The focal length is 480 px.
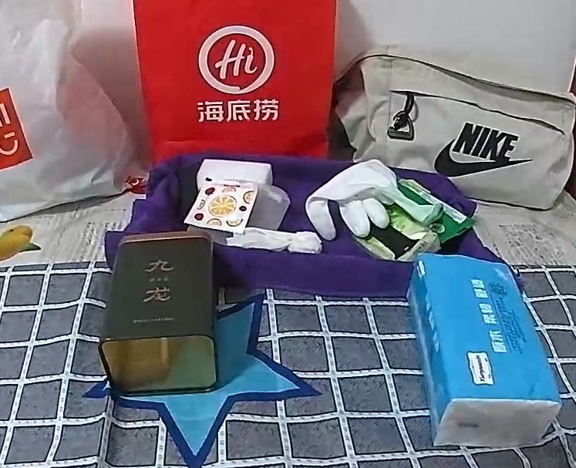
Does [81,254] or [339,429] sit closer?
[339,429]

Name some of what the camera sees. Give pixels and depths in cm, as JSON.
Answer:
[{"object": "slouching grey fabric pouch", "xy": [463, 136], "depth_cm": 56.8}, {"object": "crumpled white plastic bag", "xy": [0, 82], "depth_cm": 40.4}, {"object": "stiff red paper bag", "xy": [235, 67], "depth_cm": 52.9}, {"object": "dark green rectangular tin", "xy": [160, 314], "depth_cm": 30.7}]

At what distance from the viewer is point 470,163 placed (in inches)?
22.64

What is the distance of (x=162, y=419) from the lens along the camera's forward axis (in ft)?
1.003

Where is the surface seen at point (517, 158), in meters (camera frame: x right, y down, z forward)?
(0.302, -0.113, 0.576)

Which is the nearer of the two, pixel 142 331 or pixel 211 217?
pixel 142 331

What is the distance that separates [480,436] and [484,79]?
467mm

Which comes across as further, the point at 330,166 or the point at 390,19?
the point at 390,19

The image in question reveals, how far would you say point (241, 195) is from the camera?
484 mm

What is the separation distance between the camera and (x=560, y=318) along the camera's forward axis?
0.410 meters

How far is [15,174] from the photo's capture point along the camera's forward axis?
46.5 cm

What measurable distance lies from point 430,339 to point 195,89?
0.390m

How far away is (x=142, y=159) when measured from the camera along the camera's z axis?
611mm

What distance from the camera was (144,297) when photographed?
1.048 feet

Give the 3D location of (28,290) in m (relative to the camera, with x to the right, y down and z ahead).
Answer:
(-0.239, 0.042, 0.390)

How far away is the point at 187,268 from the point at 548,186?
51.5 cm

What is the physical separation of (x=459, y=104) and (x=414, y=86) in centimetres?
6.2

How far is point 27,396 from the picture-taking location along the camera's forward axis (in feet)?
1.009
